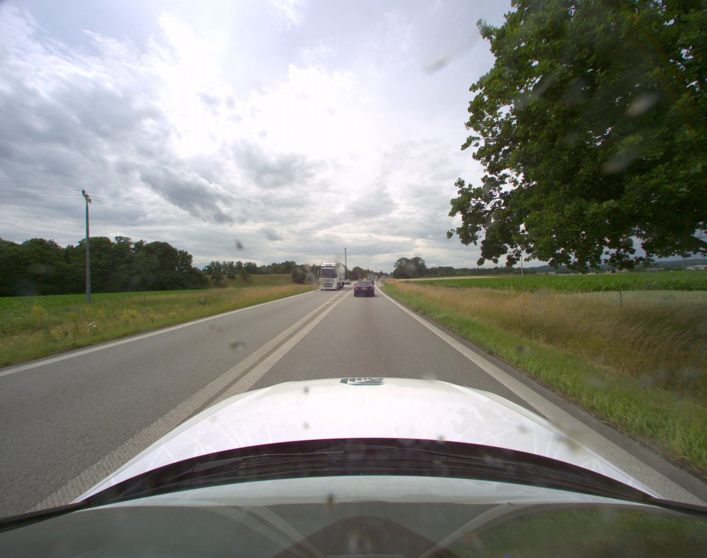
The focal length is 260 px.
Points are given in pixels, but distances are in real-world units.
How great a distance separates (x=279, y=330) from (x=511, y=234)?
6494 mm

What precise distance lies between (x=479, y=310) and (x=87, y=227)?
38.2 m

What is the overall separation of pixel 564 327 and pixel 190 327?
11.0 m

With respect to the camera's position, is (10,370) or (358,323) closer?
(10,370)

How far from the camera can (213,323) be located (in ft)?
31.2

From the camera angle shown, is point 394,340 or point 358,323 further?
point 358,323

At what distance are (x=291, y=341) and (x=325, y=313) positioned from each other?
5087 millimetres

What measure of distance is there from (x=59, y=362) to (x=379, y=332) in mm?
6702

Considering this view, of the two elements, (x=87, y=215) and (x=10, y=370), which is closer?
(x=10, y=370)

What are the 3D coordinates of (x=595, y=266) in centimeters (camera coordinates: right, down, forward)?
(852, -40, 949)

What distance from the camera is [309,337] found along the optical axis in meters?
6.90

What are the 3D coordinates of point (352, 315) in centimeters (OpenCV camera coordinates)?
(-24, 156, 1081)

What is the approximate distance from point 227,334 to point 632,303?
16776 millimetres

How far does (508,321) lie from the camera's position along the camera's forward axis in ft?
29.1

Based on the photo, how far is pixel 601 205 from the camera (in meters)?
4.08

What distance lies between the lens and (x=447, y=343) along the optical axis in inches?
238

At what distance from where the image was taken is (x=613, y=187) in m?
4.34

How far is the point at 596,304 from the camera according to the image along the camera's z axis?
1188 cm

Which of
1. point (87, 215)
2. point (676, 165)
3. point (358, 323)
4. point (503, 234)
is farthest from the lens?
point (87, 215)

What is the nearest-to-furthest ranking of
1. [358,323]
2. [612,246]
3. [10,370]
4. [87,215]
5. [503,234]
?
[10,370] < [503,234] < [358,323] < [612,246] < [87,215]

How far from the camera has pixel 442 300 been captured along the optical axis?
16.7 m

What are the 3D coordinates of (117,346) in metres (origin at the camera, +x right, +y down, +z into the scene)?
(-5.72, 1.62, 6.27)

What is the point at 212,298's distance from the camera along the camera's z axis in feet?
80.5
